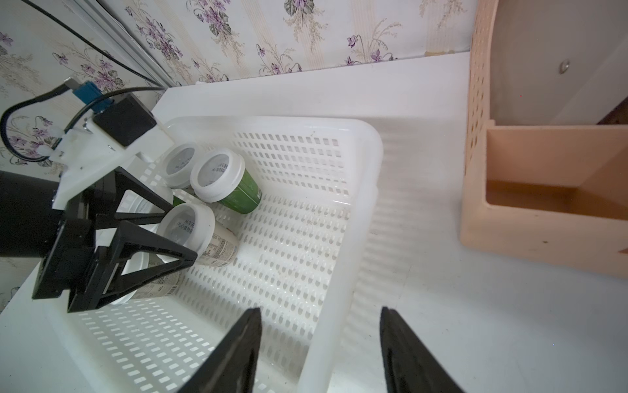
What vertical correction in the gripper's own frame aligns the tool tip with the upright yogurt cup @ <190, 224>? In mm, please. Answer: down by 56
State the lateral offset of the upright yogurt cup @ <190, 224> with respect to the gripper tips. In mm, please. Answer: left by 149
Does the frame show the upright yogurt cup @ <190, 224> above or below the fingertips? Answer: above
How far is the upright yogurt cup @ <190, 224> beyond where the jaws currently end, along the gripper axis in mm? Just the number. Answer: 154
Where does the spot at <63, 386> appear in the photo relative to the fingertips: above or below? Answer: below
